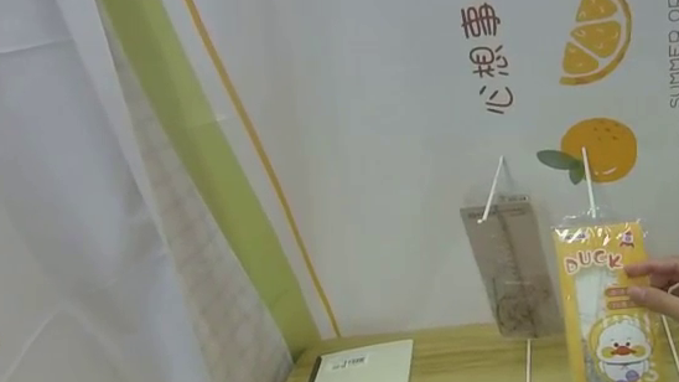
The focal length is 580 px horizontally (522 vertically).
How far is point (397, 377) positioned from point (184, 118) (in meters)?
0.44

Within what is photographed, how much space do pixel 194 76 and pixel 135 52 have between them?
0.175 ft

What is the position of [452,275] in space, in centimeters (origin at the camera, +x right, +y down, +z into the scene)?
(16.2, 14.0, 85.3)

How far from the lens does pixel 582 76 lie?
2.019 feet

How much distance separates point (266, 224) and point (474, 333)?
0.34 m

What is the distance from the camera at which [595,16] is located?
22.55 inches

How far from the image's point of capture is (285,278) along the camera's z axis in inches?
32.29

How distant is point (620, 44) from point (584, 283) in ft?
1.00

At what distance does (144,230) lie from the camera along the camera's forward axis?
675 mm

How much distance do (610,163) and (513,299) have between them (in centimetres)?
22.4

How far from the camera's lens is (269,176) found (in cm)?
73.8

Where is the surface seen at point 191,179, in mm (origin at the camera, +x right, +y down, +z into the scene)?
(-156, -15, 726)

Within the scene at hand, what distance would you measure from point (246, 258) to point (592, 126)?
46.7 centimetres

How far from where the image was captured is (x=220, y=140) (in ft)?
2.28

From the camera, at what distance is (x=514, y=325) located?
27.57 inches

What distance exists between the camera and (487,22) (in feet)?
2.04

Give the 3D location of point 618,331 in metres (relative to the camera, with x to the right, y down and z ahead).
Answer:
(0.238, 0.140, 0.470)

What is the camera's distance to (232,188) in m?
0.73
